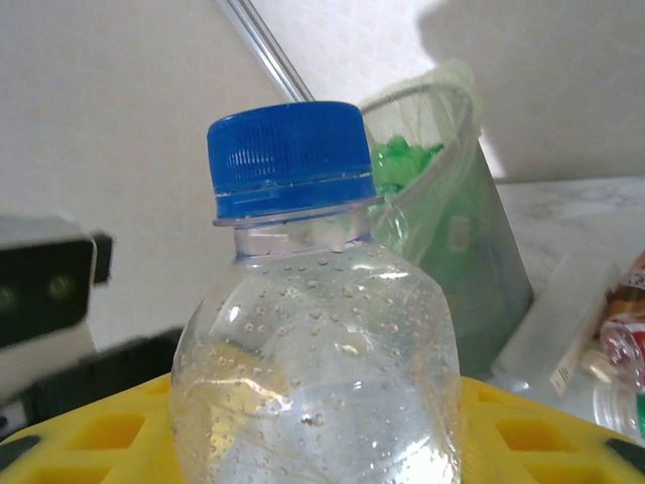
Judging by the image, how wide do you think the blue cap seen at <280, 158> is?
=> 0.7 in
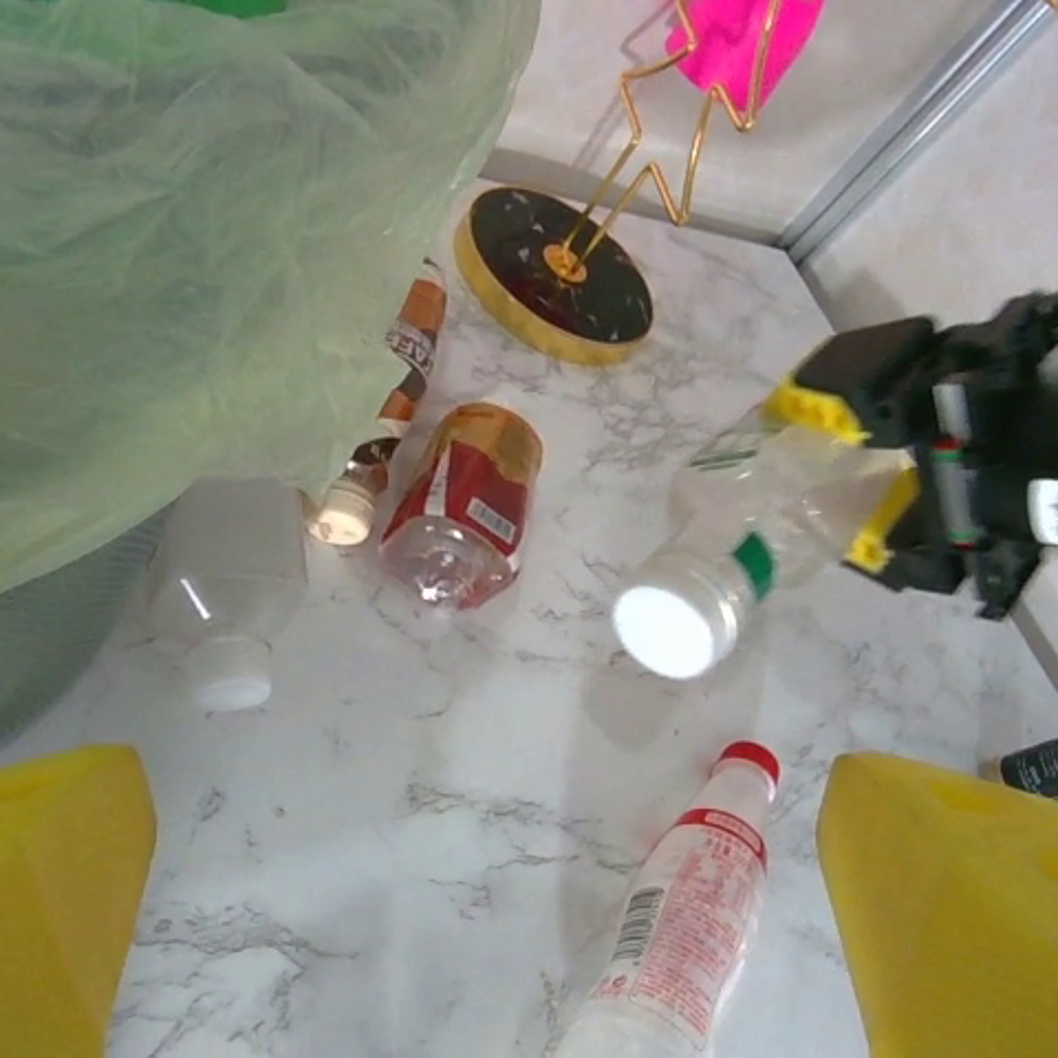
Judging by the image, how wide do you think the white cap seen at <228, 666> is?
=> 1.2 in
